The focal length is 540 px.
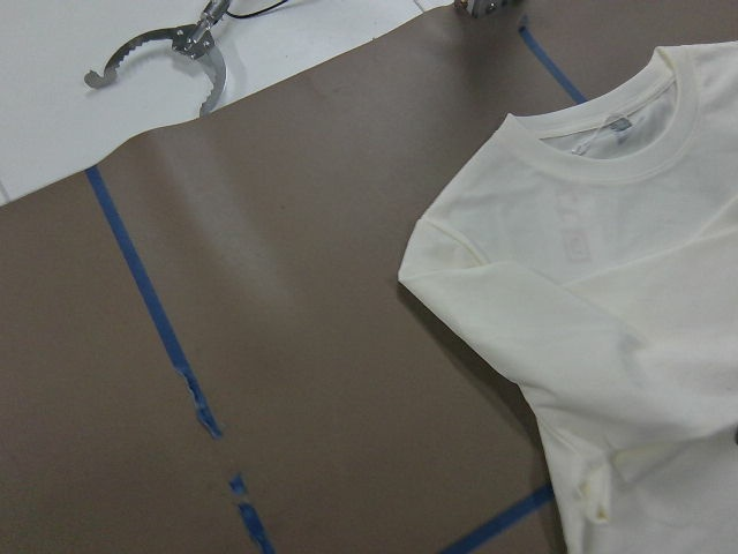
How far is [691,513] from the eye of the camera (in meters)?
0.350

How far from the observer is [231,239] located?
0.421 m

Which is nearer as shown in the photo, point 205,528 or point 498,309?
point 205,528

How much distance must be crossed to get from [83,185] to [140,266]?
0.091 m

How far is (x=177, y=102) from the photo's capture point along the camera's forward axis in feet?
1.958

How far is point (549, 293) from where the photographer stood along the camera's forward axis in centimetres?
40.4

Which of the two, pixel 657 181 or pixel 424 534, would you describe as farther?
pixel 657 181

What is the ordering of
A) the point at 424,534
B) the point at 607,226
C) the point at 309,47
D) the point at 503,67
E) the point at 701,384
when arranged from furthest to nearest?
the point at 309,47 > the point at 503,67 > the point at 607,226 > the point at 701,384 > the point at 424,534

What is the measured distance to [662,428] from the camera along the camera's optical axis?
37.0 centimetres

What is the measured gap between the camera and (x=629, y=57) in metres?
0.495

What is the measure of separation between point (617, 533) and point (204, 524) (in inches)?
10.51

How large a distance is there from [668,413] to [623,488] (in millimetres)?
63

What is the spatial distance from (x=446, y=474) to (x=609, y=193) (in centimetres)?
26.2

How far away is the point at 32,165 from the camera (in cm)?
56.4

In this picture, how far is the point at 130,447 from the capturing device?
0.363 metres

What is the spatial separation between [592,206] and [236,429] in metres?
0.324

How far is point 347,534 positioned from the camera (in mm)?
345

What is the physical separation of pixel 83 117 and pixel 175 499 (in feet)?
1.448

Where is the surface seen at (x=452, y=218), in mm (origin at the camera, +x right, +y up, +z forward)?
(67, 49, 431)

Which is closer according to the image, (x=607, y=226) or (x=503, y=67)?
(x=607, y=226)

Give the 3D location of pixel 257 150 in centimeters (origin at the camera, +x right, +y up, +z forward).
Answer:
(-9.4, 10.9, 45.2)

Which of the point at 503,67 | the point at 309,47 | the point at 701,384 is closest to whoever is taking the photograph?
the point at 701,384

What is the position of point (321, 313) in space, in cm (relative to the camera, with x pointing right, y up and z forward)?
(-3.6, -2.5, 40.0)
